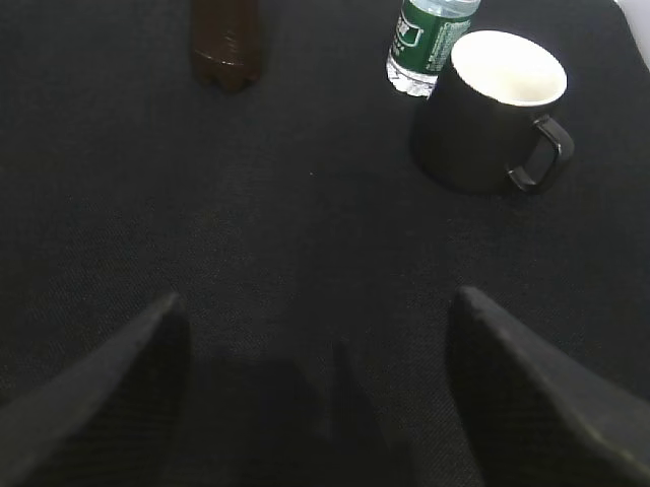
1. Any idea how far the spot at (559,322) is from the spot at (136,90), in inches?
approx. 12.4 inches
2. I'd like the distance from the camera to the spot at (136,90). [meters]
approx. 0.356 meters
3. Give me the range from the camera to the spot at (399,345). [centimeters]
approx. 26.4 centimeters
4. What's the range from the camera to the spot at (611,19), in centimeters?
approx. 48.9 centimeters
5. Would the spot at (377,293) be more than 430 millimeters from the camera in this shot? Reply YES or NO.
NO
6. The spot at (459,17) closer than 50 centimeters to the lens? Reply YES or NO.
YES
